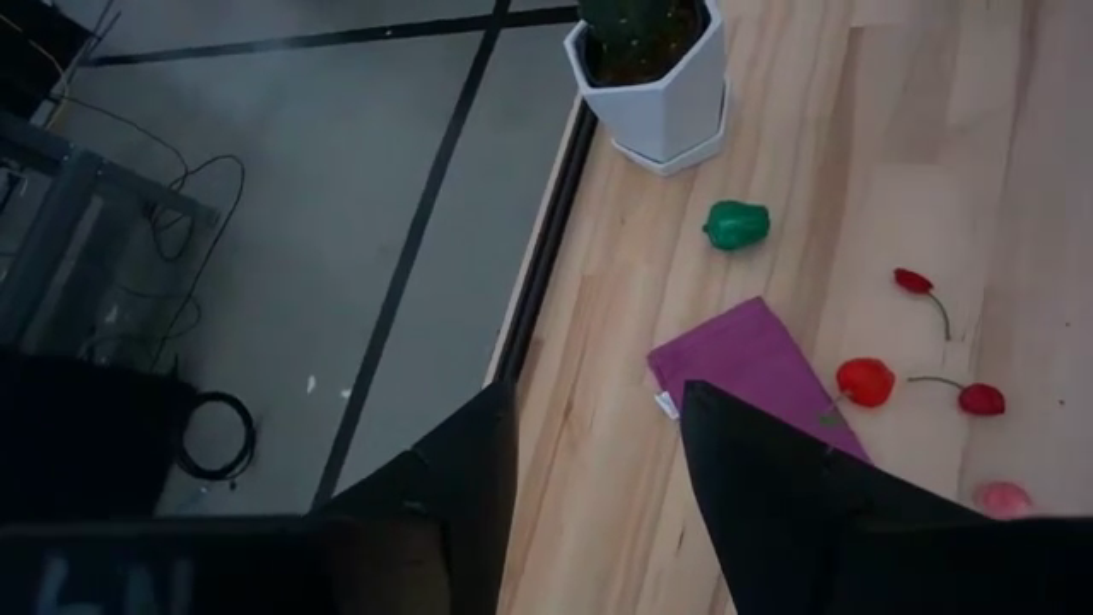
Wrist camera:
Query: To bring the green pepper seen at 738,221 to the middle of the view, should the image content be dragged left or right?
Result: left
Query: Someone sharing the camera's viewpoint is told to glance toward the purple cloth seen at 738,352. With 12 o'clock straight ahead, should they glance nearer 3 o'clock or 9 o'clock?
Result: 3 o'clock
